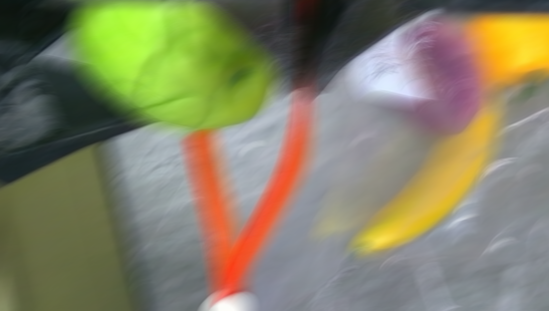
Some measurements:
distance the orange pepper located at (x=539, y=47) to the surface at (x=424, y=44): 70 millimeters.
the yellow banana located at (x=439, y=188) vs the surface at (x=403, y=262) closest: The yellow banana located at (x=439, y=188).
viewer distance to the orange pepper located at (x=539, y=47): 245 millimeters.
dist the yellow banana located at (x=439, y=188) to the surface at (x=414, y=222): 28 millimeters.
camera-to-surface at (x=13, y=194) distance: 387 millimeters.
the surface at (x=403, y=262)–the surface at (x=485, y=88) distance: 172 millimeters.
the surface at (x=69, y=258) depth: 421 millimeters.
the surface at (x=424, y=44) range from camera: 240 millimeters.
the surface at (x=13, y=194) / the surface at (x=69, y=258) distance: 80 millimeters.
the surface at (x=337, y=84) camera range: 377 millimeters.
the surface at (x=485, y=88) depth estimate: 254 millimeters.
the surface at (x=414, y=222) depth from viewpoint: 272 millimeters.
